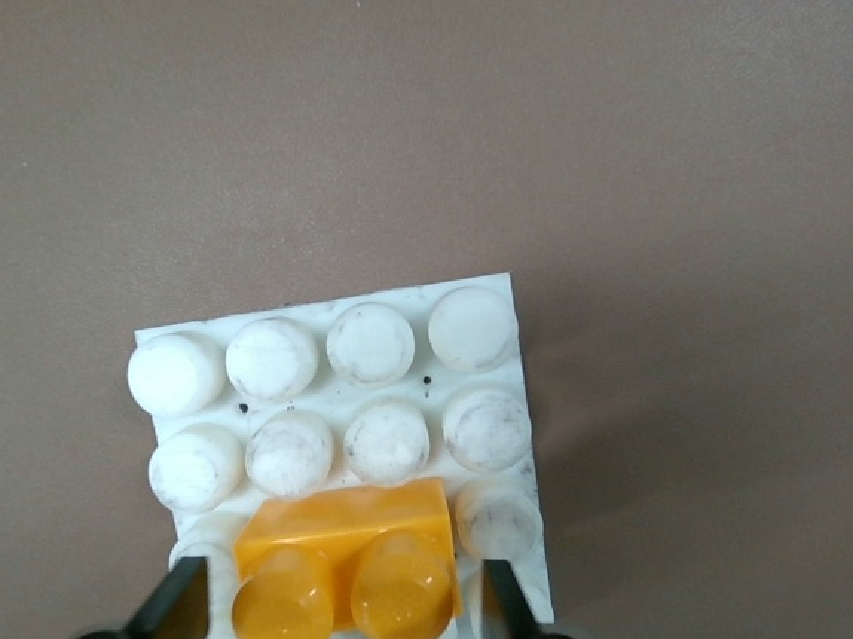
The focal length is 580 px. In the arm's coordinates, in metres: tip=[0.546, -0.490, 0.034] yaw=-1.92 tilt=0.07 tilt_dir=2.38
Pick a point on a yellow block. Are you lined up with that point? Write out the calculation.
Yellow block: pixel (349, 558)
Spot straight below the gripper: (345, 580)
Offset right in the image: about 0.002 m
Offset up in the image: about 0.008 m
Image right, in the arm's axes = (cos(yaw), sin(yaw)) = (cos(-1.92), sin(-1.92)) = (-0.342, -0.940)
Image up, in the arm's axes = (-sin(yaw), cos(yaw)) = (0.940, -0.342)
Move = offset right * image right + offset up * image up = 0.002 * (-0.342, -0.940) + 0.008 * (0.940, -0.342) = (0.007, -0.005) m
New position = tip + move = (0.546, -0.490) + (0.007, -0.005) = (0.553, -0.495) m
Length of the move = sqrt(0.007^2 + (-0.005)^2) = 0.009 m
Lined up (within 0.02 m)? 0.009 < 0.02, so yes
